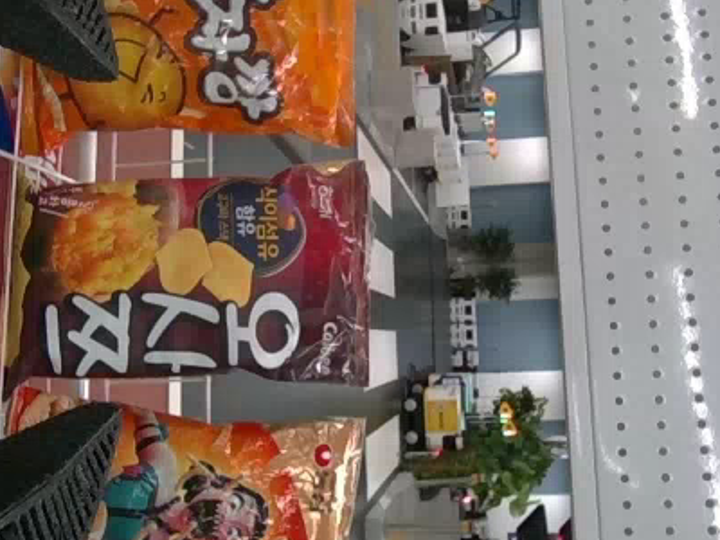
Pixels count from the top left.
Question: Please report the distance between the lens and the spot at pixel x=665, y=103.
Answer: 45.9 cm

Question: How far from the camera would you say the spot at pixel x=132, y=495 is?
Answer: 43.5 cm

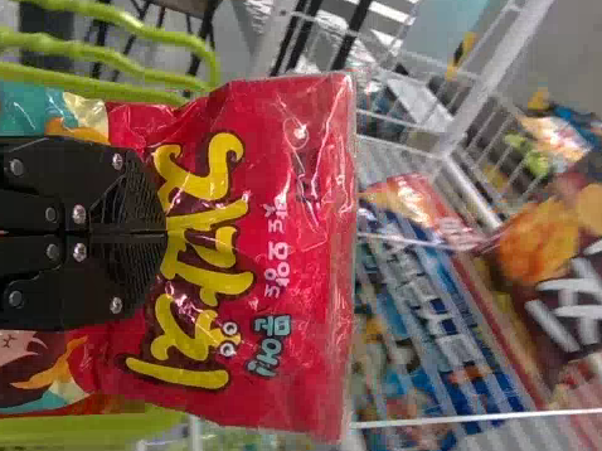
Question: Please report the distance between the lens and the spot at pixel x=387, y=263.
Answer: 47.5 cm

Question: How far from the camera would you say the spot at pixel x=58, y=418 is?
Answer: 22.6 cm

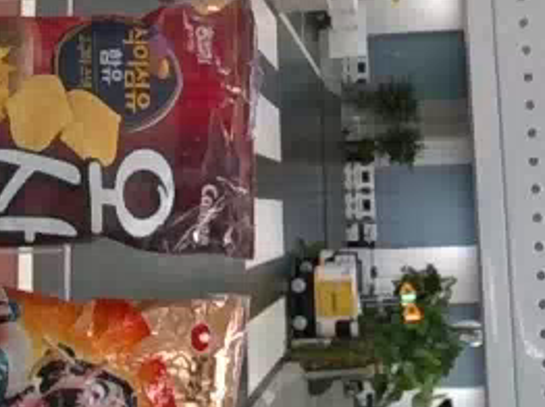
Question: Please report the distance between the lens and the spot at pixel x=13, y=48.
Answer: 43.6 cm

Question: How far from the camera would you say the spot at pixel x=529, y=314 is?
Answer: 46.0 cm

